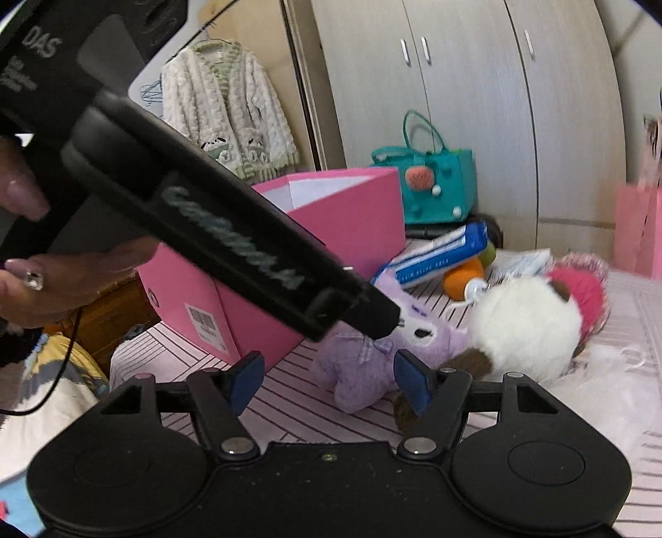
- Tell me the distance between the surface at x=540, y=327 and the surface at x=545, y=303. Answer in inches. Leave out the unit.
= 0.6
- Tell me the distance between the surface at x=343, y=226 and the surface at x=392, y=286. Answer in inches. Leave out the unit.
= 3.7
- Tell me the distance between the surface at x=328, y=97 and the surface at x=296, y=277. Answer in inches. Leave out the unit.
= 55.6
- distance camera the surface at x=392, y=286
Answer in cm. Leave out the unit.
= 23.5
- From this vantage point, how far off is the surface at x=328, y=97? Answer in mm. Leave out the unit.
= 1196
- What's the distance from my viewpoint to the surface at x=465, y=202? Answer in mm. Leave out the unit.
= 807
